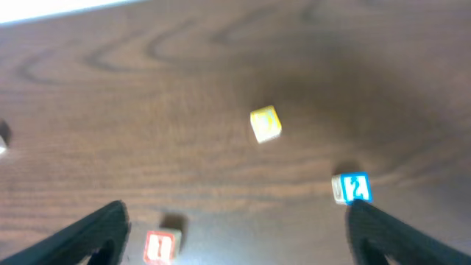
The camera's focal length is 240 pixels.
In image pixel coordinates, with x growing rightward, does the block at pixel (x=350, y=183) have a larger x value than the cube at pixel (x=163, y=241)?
yes
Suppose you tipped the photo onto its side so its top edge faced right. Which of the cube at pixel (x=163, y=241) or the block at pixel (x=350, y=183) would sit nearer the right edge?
the block
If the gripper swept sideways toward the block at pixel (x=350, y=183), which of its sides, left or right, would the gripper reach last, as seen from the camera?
right
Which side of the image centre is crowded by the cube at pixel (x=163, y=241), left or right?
left
